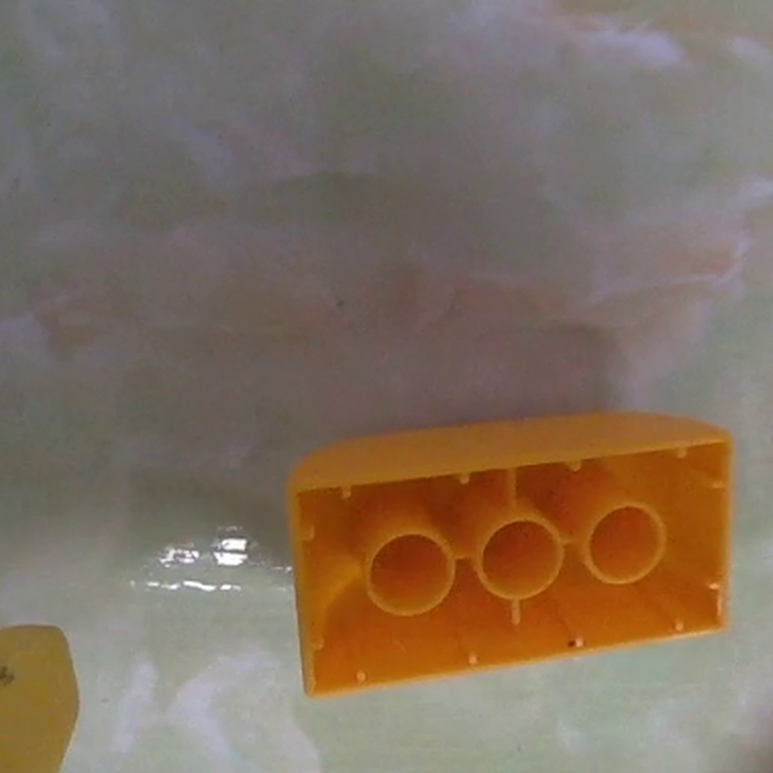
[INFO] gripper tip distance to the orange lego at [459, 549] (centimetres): 2.3
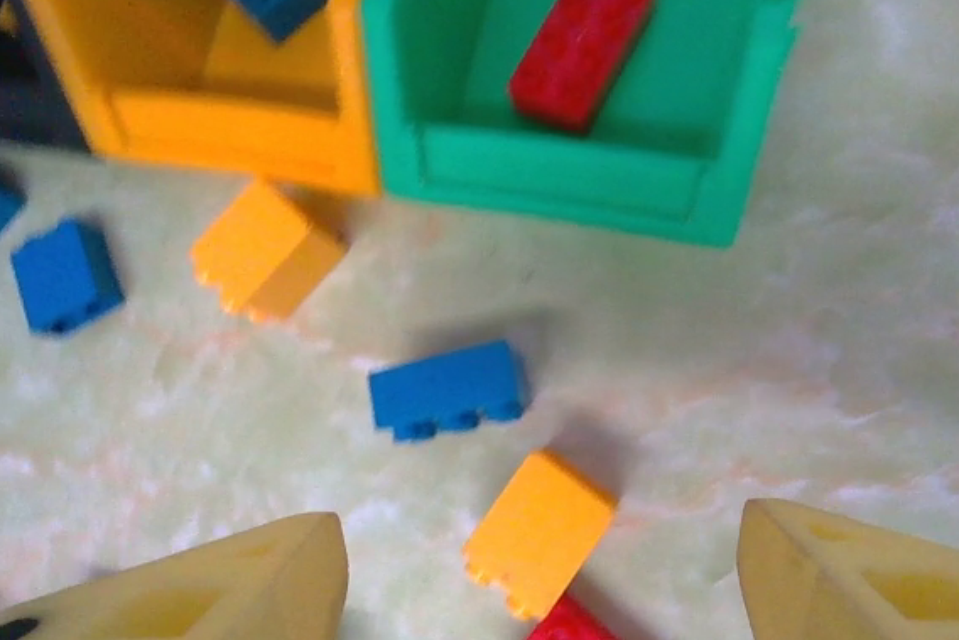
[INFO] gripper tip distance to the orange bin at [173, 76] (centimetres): 26.3
